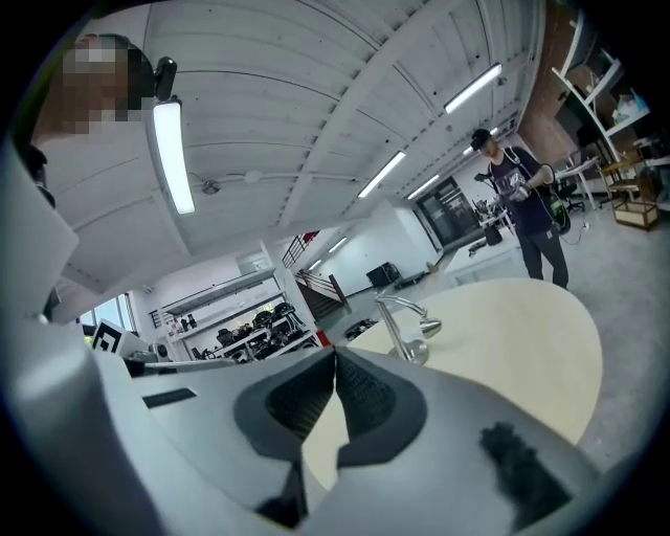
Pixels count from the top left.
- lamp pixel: (428, 327)
